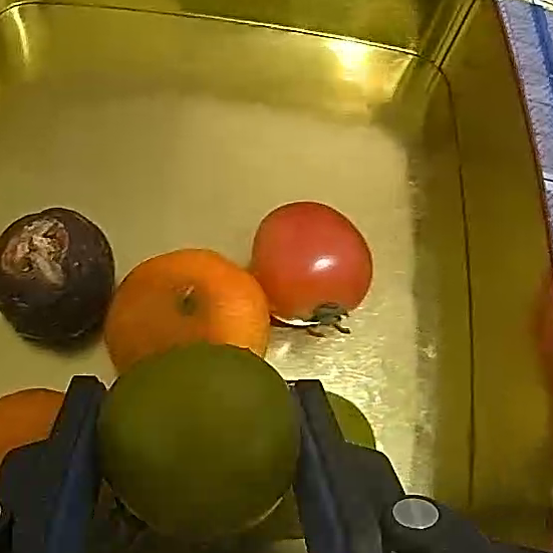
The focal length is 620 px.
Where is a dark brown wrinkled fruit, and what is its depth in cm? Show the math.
Location: (48, 277)
Opposite edges: (50, 208), (50, 343)
Size in the image = 343 - 208 = 135 px
Physical size ≈ 3.6 cm
Distance = focal length * physical size / size in the image = 620 * 3.6 / 135 = 16.5 cm
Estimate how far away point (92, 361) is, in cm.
16.6
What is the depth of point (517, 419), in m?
0.134
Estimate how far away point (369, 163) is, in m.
0.199
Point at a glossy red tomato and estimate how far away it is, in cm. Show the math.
Location: (310, 255)
Opposite edges: (252, 257), (372, 266)
Size in the image = sqrt((372 - 252)^2 + (266 - 257)^2) = 120 px
Physical size ≈ 3.1 cm
Distance = focal length * physical size / size in the image = 620 * 3.1 / 120 = 16.0 cm
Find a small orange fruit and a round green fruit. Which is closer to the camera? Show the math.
Small orange fruit: at (188, 296), depth ≈ 14.0 cm
Round green fruit: at (199, 436), depth ≈ 9.7 cm
Comparison: 9.7 < 14.0
Closer: round green fruit
